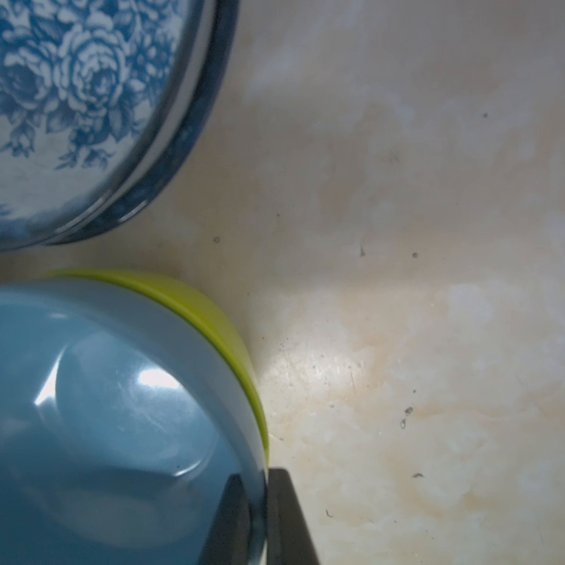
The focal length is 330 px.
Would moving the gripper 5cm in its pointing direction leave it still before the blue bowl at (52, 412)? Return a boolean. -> false
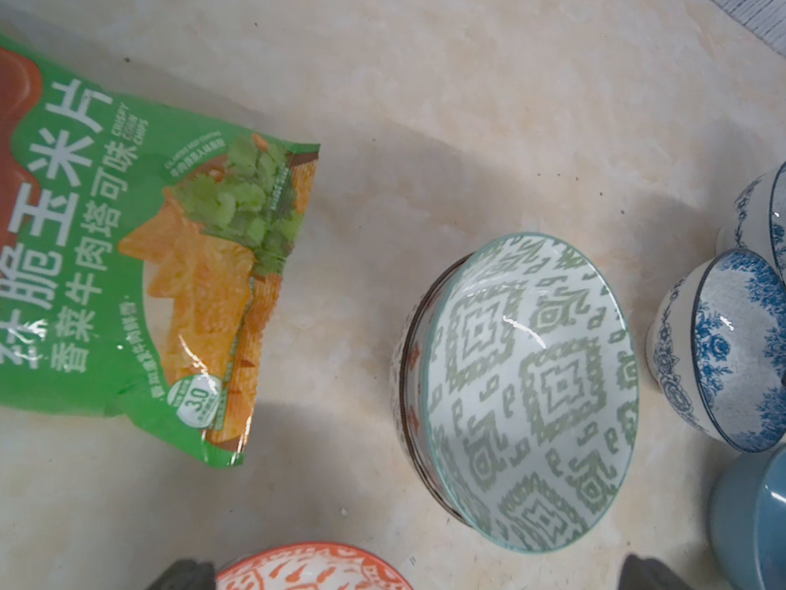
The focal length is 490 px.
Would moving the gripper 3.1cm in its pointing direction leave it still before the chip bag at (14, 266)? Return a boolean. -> true
